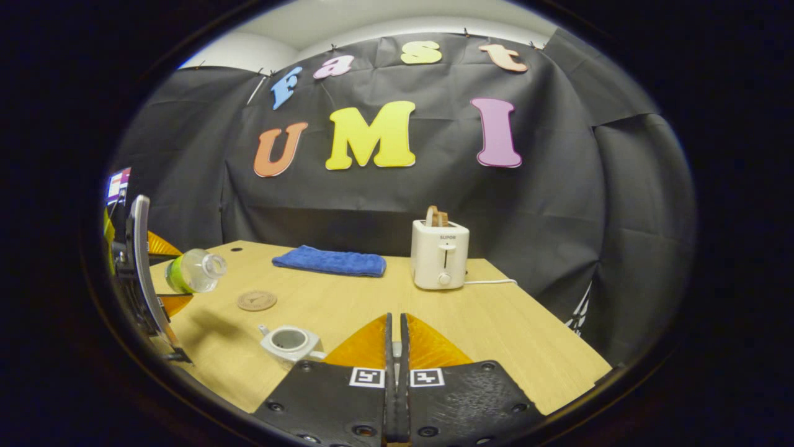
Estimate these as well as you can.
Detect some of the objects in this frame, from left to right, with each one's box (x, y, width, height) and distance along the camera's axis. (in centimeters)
1. round wooden coaster: [238, 291, 39, 20]; 31.0 cm
2. orange letter: [254, 122, 54, 55]; 74.6 cm
3. blue towel: [272, 245, 114, 32]; 58.7 cm
4. yellow letter: [326, 101, 90, 69]; 63.5 cm
5. white toaster: [411, 220, 59, 69]; 43.2 cm
6. purple letter: [471, 98, 51, 70]; 53.3 cm

